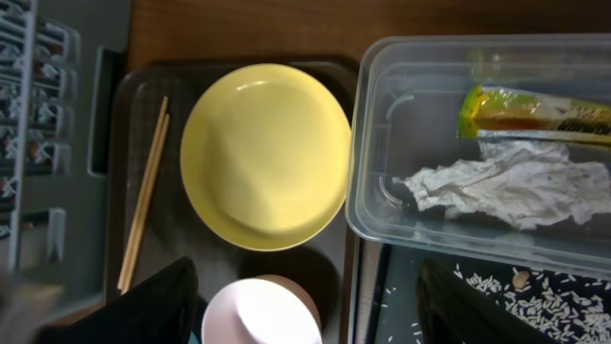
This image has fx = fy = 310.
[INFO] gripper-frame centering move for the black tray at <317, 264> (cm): right: 1.4 and down: 14.7
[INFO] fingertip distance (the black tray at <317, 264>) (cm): 23.0
